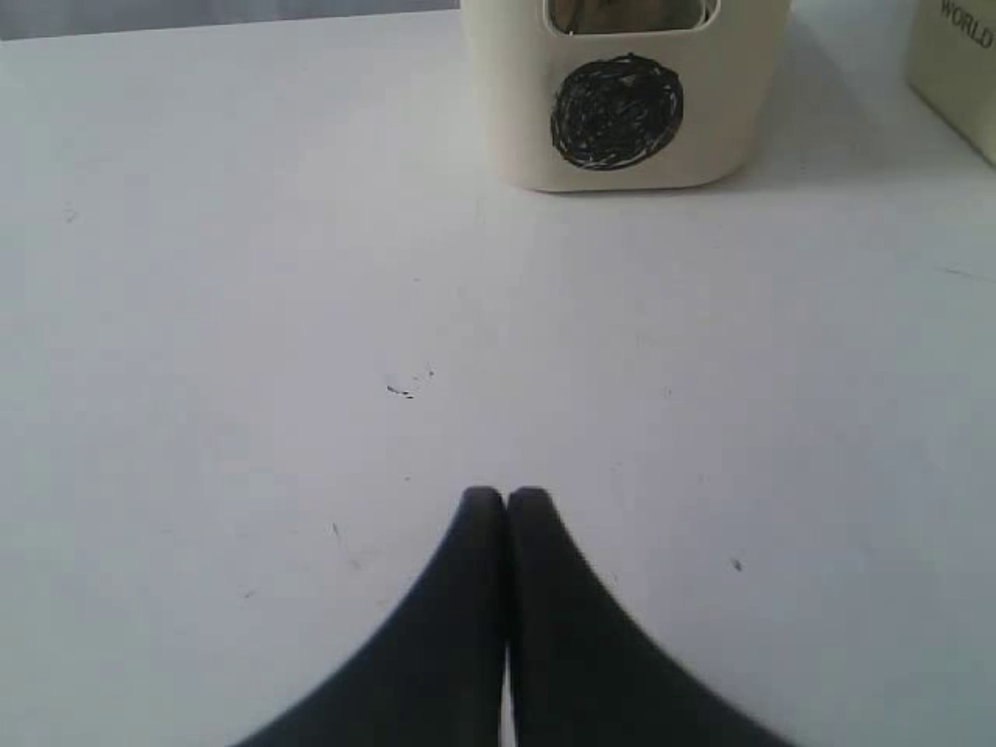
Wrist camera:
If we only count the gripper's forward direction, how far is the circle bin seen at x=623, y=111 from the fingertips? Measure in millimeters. 276 mm
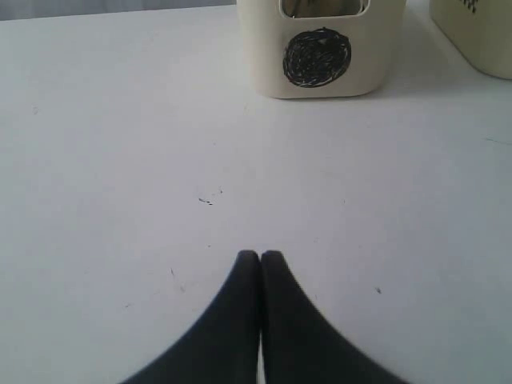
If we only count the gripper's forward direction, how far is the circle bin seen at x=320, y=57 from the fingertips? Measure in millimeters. 299 mm
